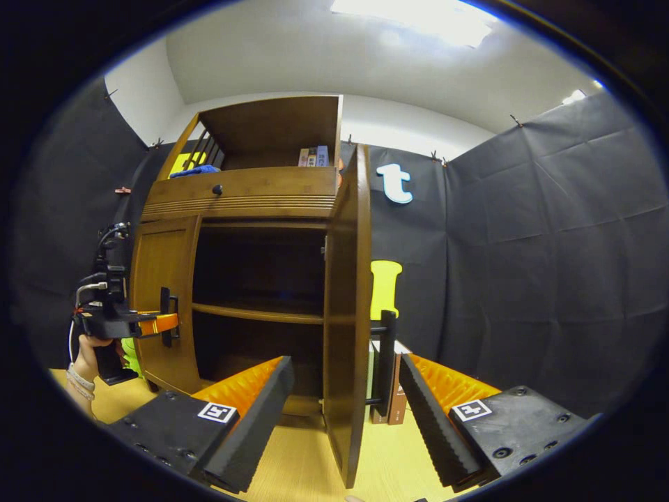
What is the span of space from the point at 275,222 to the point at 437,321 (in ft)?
3.208

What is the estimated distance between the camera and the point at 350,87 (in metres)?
1.783

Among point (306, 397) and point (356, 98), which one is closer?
point (306, 397)

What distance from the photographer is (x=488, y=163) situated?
2.800 feet

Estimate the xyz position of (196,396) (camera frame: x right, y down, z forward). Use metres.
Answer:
(-0.070, 0.081, 0.072)

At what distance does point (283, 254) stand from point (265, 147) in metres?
0.629

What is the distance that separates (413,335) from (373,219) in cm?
69.0

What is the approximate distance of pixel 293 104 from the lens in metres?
0.689

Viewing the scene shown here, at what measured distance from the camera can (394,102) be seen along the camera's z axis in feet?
6.159

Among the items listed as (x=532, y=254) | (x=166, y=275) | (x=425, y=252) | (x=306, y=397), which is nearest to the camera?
(x=166, y=275)

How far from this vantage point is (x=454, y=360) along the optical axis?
2.818ft

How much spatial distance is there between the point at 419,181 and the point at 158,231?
4.137 ft

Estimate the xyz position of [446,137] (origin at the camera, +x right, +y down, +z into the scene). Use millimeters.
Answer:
(1129, -1343, 1812)

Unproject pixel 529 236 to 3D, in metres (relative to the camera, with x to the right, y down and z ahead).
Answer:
(0.752, -0.070, 0.619)

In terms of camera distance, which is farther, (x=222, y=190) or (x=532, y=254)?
(x=532, y=254)

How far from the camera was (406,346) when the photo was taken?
98.8 cm

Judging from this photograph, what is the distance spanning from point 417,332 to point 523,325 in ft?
1.785

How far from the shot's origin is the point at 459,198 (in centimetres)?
105.7

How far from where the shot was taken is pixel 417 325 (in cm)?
100.7

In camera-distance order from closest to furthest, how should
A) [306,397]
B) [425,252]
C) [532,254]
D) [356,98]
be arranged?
[306,397], [532,254], [425,252], [356,98]

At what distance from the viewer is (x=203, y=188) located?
488 mm

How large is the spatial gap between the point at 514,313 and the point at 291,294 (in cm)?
86.6

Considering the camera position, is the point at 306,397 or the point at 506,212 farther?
the point at 506,212
